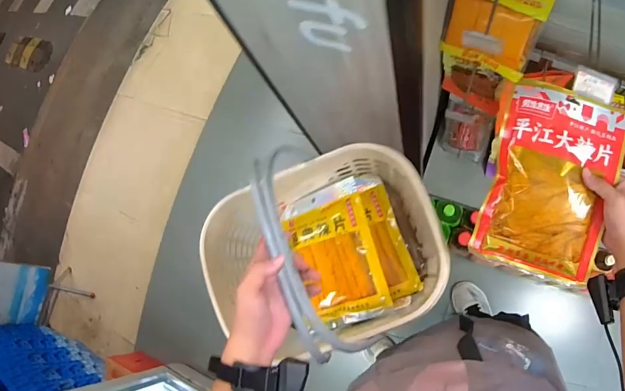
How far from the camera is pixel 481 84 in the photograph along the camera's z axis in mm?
959

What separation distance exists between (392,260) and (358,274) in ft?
0.23

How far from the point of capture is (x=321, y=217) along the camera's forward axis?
0.76 meters

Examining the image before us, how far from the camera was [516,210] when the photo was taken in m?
0.46

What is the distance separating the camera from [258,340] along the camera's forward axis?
41.8cm

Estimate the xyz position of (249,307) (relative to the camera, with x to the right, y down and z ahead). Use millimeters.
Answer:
(-70, 117, 412)

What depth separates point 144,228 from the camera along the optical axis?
2223 mm

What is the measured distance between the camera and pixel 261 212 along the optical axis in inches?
19.68

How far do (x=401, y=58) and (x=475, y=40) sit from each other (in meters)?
0.11

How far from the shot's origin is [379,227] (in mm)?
737

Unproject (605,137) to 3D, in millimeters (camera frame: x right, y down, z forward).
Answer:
(385, -80, 427)

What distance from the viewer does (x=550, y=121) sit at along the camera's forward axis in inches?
17.79

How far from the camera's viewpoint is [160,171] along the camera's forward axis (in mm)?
2604

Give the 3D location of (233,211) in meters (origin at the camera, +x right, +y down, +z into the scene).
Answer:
(-0.154, 0.030, 0.771)

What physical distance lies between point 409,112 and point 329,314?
400 mm
